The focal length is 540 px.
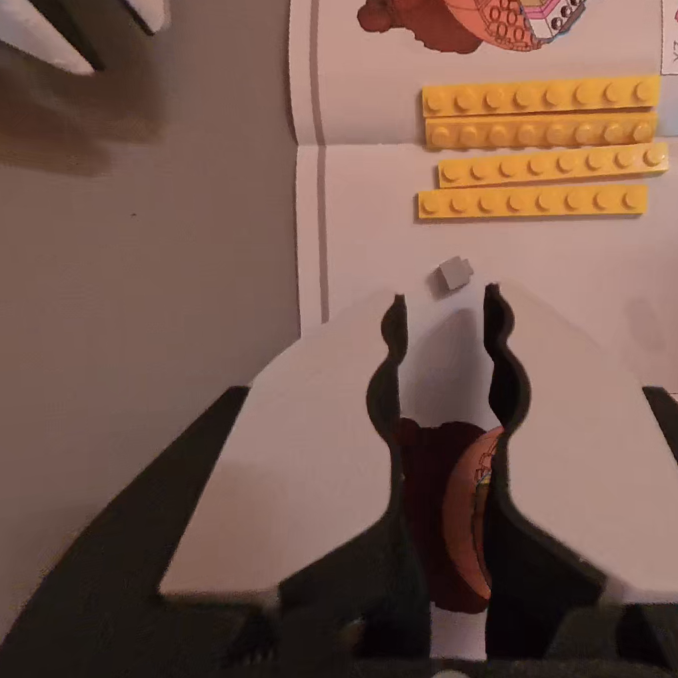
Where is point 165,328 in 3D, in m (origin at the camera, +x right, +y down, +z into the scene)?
(-0.049, -0.003, 0.176)

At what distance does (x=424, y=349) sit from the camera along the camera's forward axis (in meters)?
0.157

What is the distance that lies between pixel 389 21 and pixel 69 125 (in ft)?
0.329

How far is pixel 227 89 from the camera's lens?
0.556ft

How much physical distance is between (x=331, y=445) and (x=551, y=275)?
9.5 cm

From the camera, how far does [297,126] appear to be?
16.3cm

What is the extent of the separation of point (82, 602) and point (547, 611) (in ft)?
0.186

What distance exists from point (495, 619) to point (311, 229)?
0.422 feet

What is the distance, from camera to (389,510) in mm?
72

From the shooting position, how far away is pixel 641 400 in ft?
0.267

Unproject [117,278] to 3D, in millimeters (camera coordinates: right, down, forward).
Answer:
(-63, -18, 179)

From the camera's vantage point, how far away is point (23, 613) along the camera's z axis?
69 millimetres

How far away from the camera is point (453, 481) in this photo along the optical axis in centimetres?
15.7

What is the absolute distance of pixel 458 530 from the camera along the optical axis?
0.515ft

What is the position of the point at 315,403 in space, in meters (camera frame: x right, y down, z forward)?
(-0.003, 0.011, 0.093)

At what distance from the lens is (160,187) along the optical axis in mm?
175
